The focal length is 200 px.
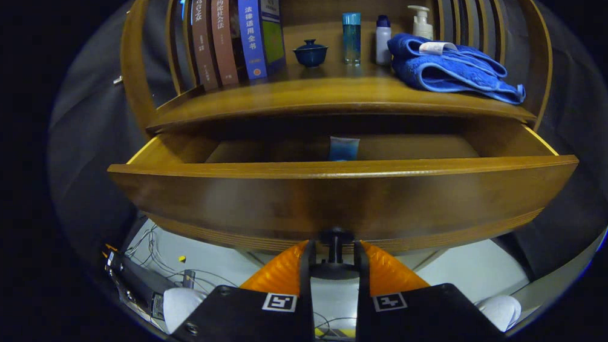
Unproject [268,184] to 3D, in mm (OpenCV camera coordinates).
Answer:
(-20, 9, 113)

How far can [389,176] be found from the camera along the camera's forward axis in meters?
0.095

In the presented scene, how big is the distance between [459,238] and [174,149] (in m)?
0.361

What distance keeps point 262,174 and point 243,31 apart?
335 millimetres

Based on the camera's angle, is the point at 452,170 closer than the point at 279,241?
Yes

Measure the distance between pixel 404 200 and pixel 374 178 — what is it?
0.029 m

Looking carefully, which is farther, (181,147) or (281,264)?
(181,147)

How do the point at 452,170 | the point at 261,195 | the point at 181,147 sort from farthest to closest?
the point at 181,147 > the point at 261,195 > the point at 452,170

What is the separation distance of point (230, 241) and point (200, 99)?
9.54 inches

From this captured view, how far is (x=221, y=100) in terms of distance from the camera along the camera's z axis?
226 millimetres

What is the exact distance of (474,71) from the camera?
5.48 inches

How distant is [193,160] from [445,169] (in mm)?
322

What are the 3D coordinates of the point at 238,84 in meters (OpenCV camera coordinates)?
(-0.121, -0.170, 0.305)

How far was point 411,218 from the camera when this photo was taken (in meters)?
0.115

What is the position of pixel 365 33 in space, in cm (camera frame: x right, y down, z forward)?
(14.0, -41.0, 37.7)

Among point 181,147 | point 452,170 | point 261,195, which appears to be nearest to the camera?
point 452,170

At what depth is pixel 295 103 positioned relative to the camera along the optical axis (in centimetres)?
17.0

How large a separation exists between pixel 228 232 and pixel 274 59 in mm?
386

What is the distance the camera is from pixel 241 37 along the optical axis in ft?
0.877

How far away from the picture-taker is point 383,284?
7.4 centimetres

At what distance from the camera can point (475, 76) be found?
13.9cm

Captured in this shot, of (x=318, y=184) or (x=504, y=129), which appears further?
(x=504, y=129)

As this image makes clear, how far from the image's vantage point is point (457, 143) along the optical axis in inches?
9.12
